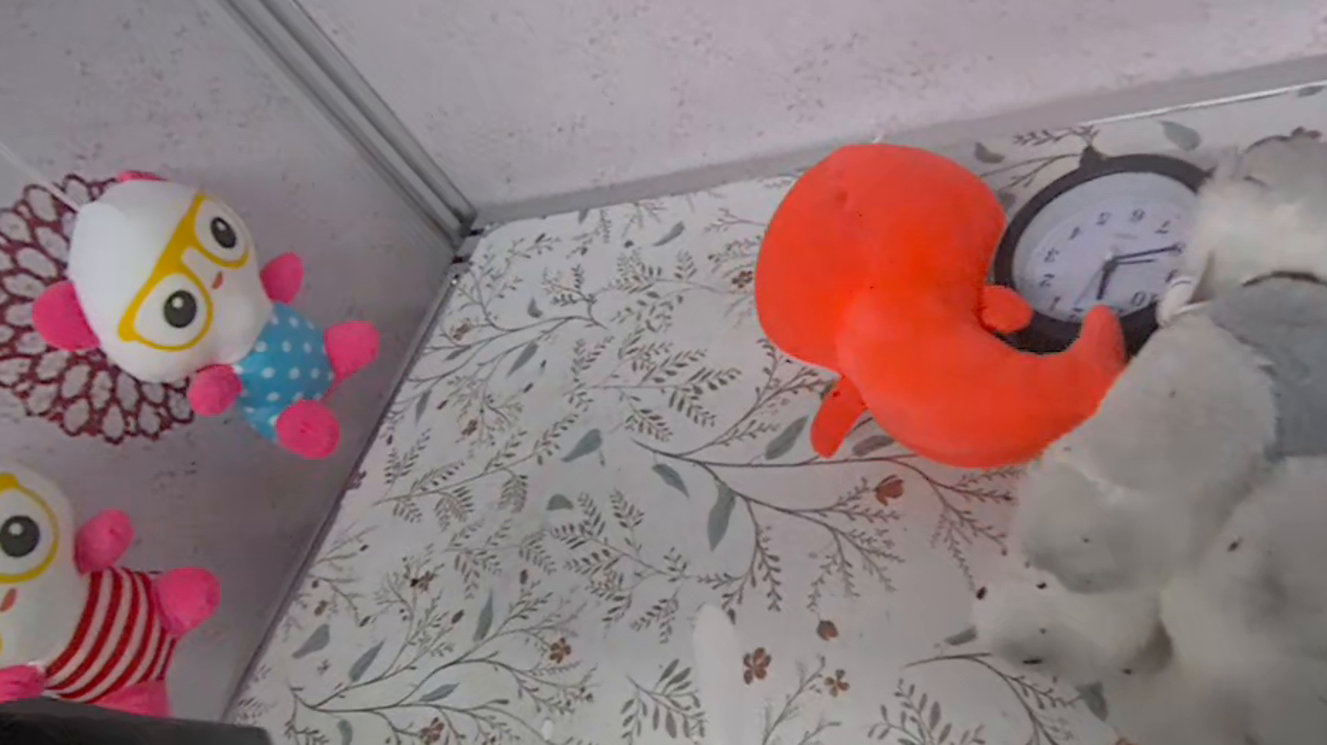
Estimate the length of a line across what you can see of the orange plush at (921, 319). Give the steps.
Actual span ≈ 12.1 cm
Edges: (812, 427), (999, 243)
Span in the image = √((999 − 812)² + (427 − 243)²) = 262 px
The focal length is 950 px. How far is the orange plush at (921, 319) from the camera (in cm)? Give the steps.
Distance from the camera = focal length × actual span / span in the image = 950 × 12.1 / 262 = 43.9 cm
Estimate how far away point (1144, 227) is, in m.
0.451
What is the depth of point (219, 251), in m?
0.631
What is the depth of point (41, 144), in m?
0.617
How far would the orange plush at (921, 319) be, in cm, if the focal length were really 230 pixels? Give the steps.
Distance from the camera = focal length × actual span / span in the image = 230 × 12.1 / 262 = 10.6 cm
